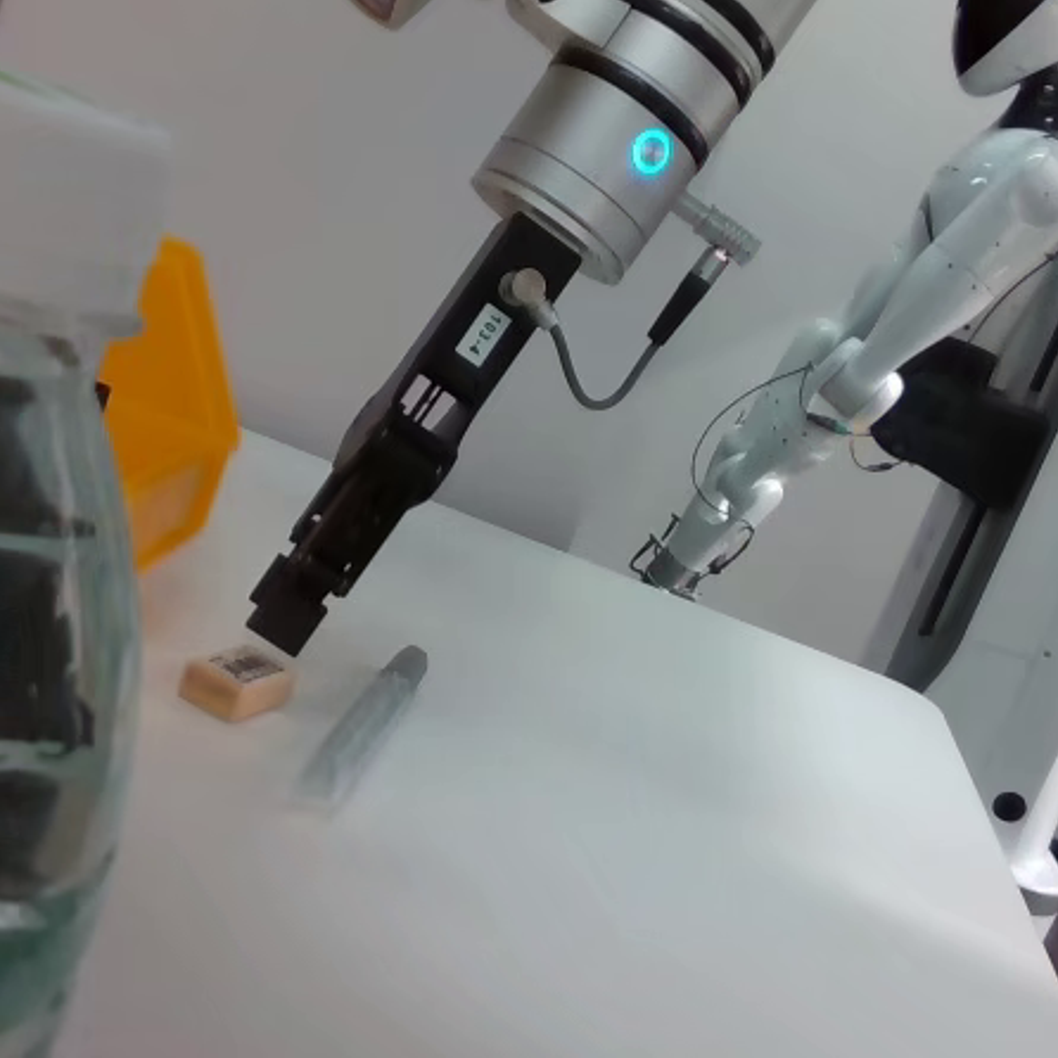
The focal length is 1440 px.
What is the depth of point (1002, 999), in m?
0.441
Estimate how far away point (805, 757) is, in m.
0.590
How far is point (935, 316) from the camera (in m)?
1.834
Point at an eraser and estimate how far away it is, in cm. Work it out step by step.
Location: (233, 679)
Edge pixels: (186, 701), (287, 667)
Apparent size = sqrt((287 - 186)^2 + (701 - 667)^2) = 107 px
True size: about 3.4 cm
Distance = focal length * true size / apparent size = 1440 * 3.4 / 107 = 45.8 cm
